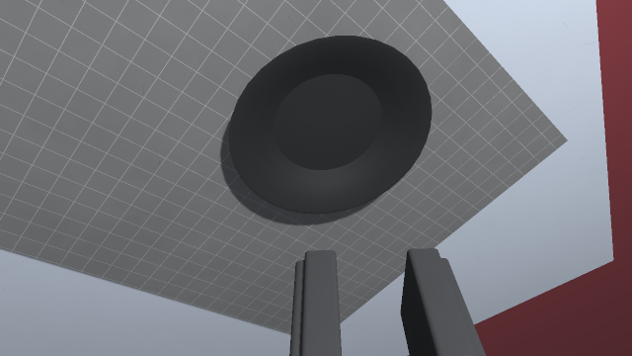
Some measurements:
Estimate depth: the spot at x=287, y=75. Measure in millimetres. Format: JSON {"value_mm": 273}
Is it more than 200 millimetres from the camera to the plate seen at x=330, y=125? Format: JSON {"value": true}
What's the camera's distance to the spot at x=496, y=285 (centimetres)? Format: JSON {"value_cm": 51.0}
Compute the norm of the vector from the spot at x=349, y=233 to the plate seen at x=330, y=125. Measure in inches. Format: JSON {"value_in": 5.0}
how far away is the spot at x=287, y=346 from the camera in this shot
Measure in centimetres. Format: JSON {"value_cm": 50.3}
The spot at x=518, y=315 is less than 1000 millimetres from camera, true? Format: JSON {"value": false}
